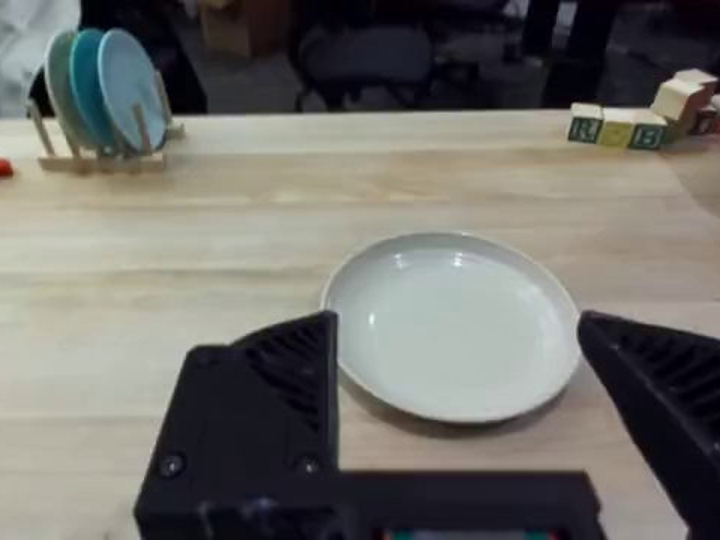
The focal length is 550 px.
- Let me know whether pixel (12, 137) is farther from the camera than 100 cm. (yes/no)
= No
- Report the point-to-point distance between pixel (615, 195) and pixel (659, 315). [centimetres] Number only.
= 15.6
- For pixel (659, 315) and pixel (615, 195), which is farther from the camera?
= pixel (615, 195)
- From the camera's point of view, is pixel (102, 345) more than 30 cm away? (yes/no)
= Yes
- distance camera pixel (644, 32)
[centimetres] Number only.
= 311.1
